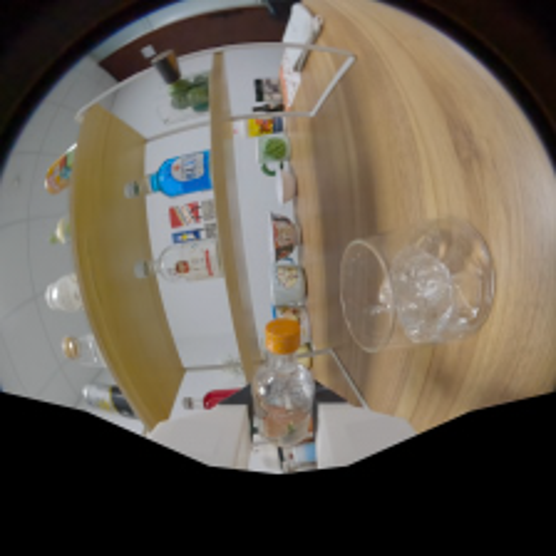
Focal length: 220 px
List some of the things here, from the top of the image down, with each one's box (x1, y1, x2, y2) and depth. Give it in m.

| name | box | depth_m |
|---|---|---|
| green plant | [263, 139, 285, 161] | 0.529 |
| blue liquid bottle | [149, 151, 213, 196] | 0.159 |
| clear glass cup | [340, 218, 494, 352] | 0.079 |
| clear glass bottle | [134, 238, 223, 280] | 0.180 |

